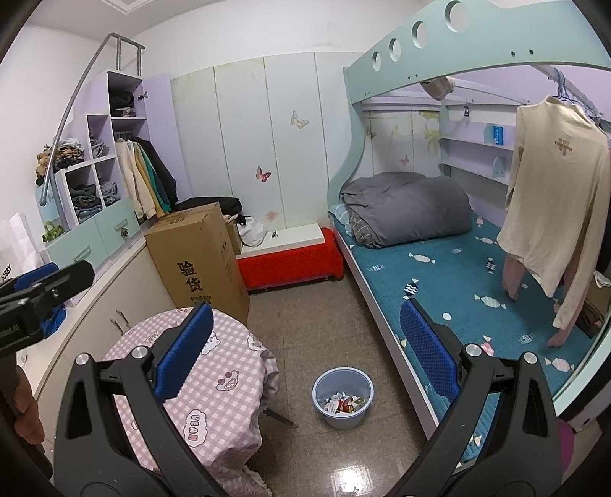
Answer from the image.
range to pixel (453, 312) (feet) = 2.8
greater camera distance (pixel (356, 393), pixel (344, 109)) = pixel (344, 109)
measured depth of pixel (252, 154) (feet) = 5.8
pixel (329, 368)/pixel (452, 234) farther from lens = pixel (452, 234)
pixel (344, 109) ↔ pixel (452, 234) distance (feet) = 4.1
